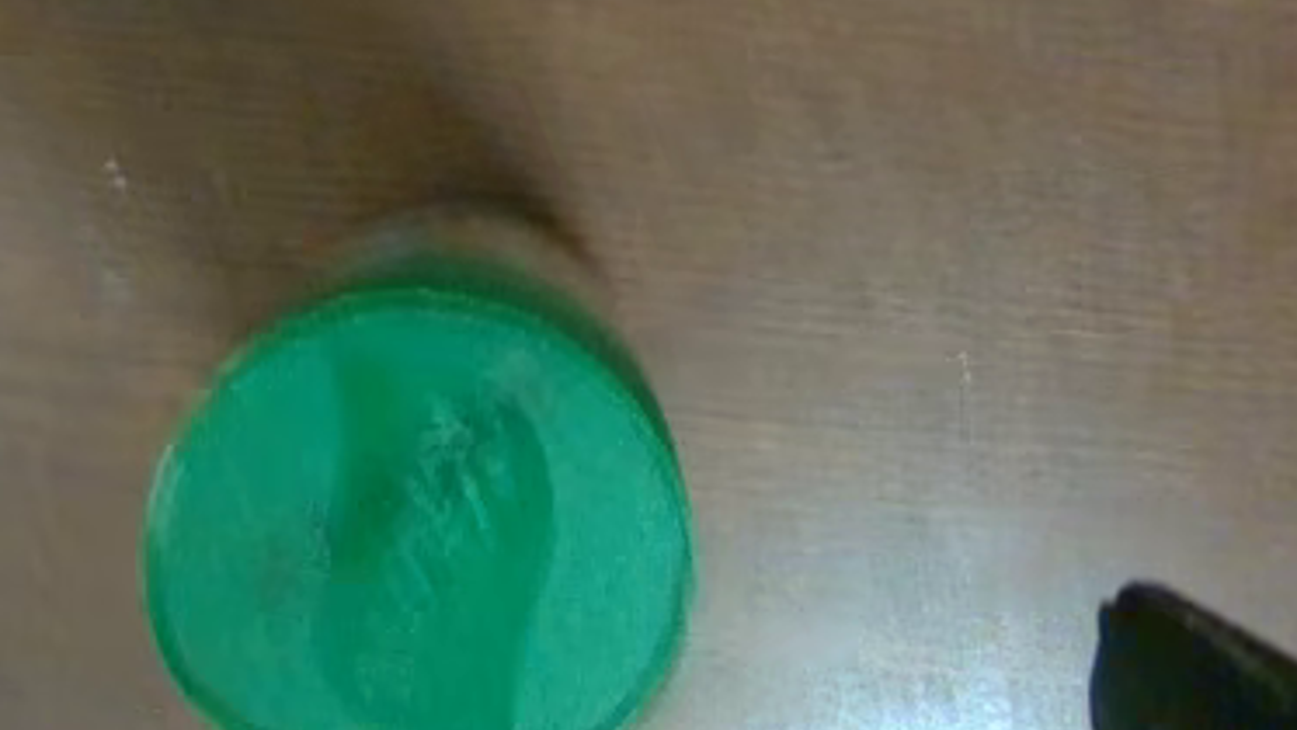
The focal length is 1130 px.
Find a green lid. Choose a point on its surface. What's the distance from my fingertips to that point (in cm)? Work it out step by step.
Where the fingertips would meet: pixel (512, 647), depth ≈ 9.5 cm
Green lid: pixel (422, 502), depth ≈ 12.6 cm
Ahead = object depth − fingertip depth = 12.6 − 9.5 = 3.1 cm
Right of the fingertips ≈ -1.0 cm
Down from the fingertips ≈ -0.5 cm
Straight-line distance = √(ahead² + right² + down²) = √(3.1² + (-1.0)² + (-0.5)²) = 3.3 cm
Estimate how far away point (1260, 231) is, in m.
0.208
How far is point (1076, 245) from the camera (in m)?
0.209
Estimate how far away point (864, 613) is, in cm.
21.8
